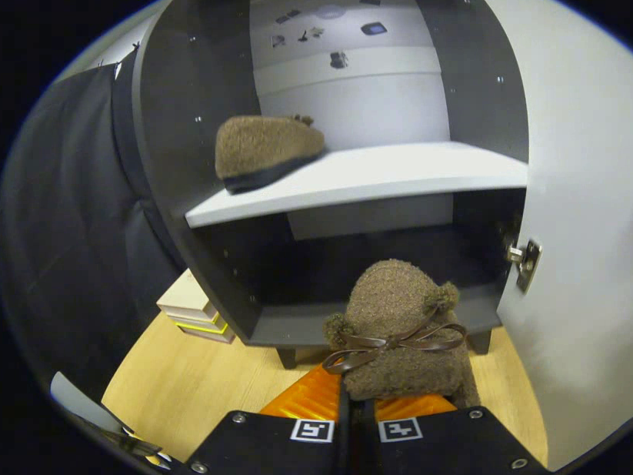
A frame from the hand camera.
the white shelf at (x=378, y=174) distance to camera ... 0.218 m
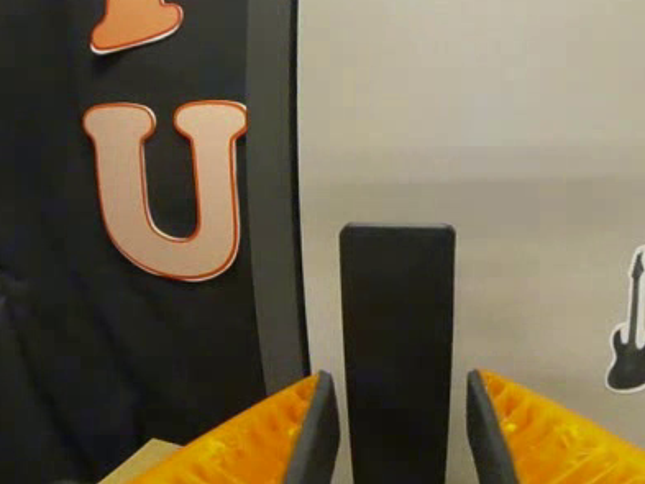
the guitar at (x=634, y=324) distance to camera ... 0.162 m
